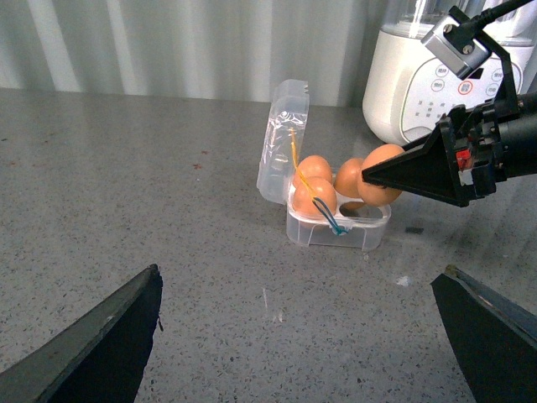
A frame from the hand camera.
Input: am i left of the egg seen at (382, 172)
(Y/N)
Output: Y
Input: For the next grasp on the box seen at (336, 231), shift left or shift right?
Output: right
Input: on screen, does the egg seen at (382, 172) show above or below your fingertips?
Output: above
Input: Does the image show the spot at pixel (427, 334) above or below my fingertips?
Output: below
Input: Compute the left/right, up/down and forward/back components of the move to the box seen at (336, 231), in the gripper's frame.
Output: 54 mm right, 104 mm down and 177 mm forward
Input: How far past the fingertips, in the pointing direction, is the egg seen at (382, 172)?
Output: about 182 mm
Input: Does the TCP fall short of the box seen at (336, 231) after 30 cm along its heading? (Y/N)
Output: N
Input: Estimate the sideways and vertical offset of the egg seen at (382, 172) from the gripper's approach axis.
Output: 88 mm right and 47 mm down
